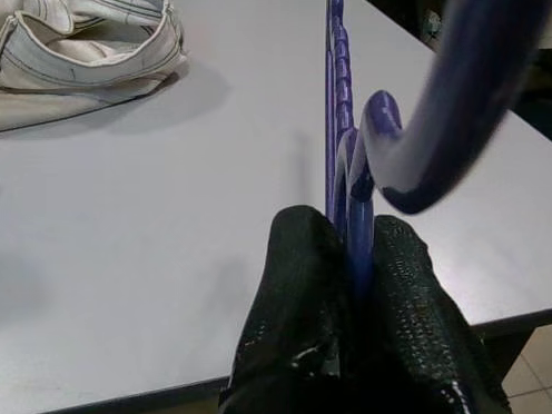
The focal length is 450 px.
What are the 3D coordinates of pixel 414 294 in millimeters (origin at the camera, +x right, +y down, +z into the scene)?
(20, 13, 64)

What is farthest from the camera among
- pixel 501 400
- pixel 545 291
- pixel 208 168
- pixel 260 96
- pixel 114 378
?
pixel 260 96

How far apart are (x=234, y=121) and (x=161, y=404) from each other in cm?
24.8

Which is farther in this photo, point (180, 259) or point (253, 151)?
point (253, 151)

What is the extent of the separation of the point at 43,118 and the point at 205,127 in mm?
133

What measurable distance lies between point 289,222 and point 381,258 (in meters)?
0.017

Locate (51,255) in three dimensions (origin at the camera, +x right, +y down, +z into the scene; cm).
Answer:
(-12.7, 2.7, 26.3)

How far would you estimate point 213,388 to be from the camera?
0.205 m

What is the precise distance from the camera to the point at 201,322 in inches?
9.04

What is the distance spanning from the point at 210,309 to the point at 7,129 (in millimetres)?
255

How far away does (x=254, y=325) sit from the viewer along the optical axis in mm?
64

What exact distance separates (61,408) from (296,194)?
182 millimetres

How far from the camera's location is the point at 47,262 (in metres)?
0.259

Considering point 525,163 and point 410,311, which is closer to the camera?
point 410,311

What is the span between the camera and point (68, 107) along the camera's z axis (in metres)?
0.387

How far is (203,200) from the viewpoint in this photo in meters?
0.305

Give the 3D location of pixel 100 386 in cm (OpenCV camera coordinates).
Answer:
(-7.7, 7.9, 20.4)

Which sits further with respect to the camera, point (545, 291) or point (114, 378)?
point (545, 291)

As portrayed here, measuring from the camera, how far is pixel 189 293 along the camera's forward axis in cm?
24.4

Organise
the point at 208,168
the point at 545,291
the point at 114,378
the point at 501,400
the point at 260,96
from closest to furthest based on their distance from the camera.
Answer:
the point at 501,400
the point at 114,378
the point at 545,291
the point at 208,168
the point at 260,96

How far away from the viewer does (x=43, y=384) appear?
0.669ft

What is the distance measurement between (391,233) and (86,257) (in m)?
0.228

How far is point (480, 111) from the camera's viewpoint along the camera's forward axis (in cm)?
4.7
